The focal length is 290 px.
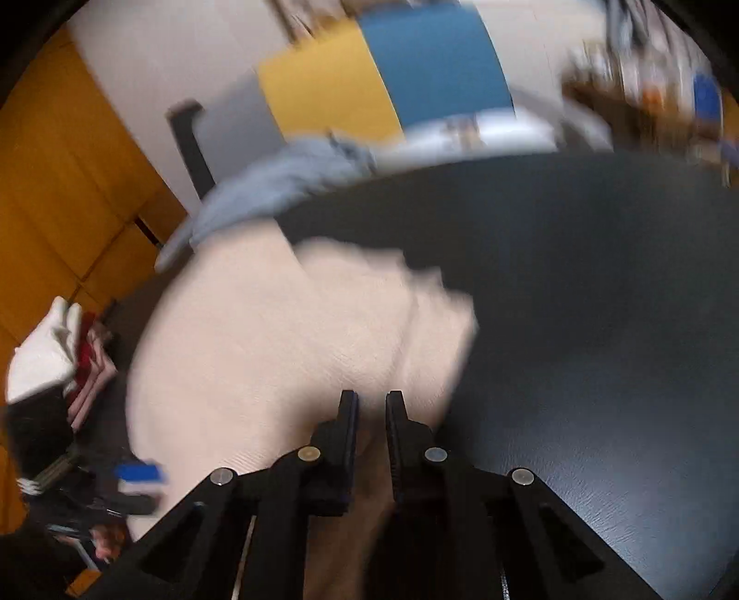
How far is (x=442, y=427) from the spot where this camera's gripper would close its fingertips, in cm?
4.3

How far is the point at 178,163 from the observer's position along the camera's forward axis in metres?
1.055

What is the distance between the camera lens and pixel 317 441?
89 mm

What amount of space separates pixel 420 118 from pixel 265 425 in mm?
898

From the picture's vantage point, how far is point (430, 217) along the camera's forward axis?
0.250m

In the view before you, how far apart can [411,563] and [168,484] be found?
16.7cm

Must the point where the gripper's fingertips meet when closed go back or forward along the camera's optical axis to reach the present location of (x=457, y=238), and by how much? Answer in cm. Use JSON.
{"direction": "forward", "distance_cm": 9.0}

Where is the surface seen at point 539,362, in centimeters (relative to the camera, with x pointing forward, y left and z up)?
(13.6, -9.5, -2.2)

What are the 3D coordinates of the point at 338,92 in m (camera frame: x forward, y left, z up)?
(0.659, 0.091, 0.706)

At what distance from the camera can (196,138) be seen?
0.809 meters

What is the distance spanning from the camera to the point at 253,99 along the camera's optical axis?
2.269 feet

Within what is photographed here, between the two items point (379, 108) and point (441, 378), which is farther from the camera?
point (379, 108)

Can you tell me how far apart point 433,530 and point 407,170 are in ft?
1.231

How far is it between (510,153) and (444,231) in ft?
0.587

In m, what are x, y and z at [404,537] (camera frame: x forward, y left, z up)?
(0.109, -0.018, -0.104)

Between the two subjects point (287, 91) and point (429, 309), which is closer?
point (429, 309)

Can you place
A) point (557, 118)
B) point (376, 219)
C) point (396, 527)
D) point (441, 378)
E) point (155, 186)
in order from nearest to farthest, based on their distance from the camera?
point (396, 527), point (441, 378), point (376, 219), point (557, 118), point (155, 186)

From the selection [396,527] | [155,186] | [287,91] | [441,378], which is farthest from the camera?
[155,186]

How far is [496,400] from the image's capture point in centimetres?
13.6

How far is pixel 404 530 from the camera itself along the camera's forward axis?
4.38 inches

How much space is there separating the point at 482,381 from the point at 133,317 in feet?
2.272

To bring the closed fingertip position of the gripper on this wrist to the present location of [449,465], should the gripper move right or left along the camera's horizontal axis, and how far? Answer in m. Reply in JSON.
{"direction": "right", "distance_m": 0.022}

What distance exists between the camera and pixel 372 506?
121mm

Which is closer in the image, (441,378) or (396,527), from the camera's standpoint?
(396,527)

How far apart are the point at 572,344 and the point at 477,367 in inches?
2.36

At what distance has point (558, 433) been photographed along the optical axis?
0.111 meters

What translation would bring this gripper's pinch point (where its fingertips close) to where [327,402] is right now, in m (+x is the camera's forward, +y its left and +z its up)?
(0.025, 0.024, -0.008)
